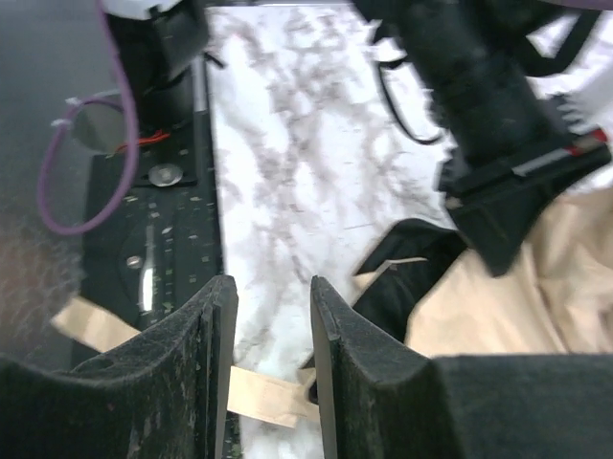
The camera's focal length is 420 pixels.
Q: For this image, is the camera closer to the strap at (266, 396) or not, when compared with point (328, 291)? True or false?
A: false
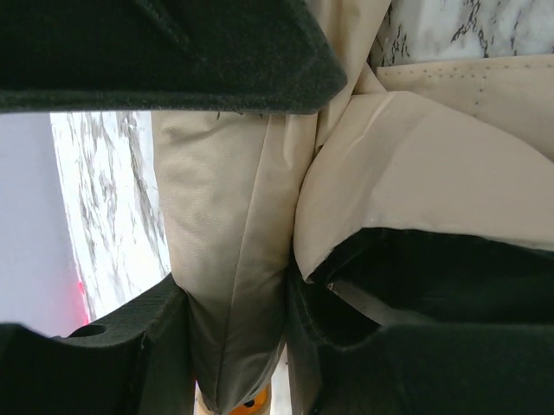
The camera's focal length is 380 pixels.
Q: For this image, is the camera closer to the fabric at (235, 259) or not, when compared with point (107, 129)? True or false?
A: true
